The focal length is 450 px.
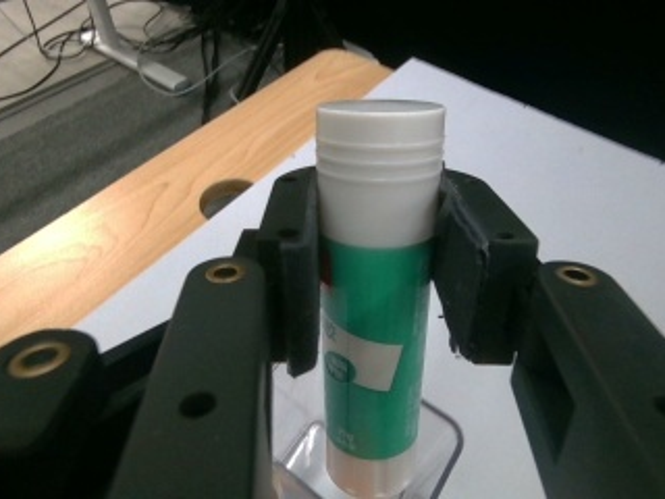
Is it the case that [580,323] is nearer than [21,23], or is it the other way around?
[580,323]

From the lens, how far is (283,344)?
80 millimetres

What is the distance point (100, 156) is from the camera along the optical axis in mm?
1335

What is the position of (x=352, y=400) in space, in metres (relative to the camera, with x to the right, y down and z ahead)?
(0.005, 0.037, 0.110)

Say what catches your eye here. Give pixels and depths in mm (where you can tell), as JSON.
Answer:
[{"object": "clear box", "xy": [441, 443]}, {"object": "glue stick", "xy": [381, 302], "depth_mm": 101}]

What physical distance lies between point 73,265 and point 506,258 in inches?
11.86

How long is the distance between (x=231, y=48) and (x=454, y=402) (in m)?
1.81

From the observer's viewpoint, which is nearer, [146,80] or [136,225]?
[136,225]

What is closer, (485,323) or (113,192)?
(485,323)

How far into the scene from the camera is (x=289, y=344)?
0.08m

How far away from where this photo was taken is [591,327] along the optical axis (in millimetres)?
63

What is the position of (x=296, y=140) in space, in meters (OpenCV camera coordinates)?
(-0.032, -0.096, 0.397)

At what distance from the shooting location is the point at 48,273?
0.972 feet

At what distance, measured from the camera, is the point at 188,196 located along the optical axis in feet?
1.13

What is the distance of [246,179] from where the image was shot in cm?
36.2

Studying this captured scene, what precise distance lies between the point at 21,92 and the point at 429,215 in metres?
1.82

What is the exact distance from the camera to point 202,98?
155.2 cm

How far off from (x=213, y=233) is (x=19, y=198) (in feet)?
3.89
